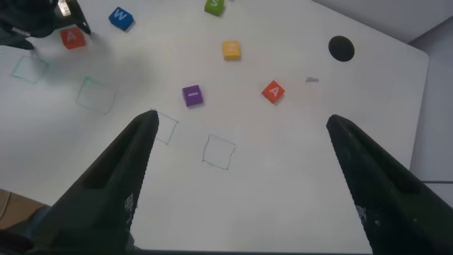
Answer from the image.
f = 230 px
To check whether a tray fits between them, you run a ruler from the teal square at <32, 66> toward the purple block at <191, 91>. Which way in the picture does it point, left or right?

right

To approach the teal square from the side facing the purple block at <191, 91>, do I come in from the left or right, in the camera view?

right

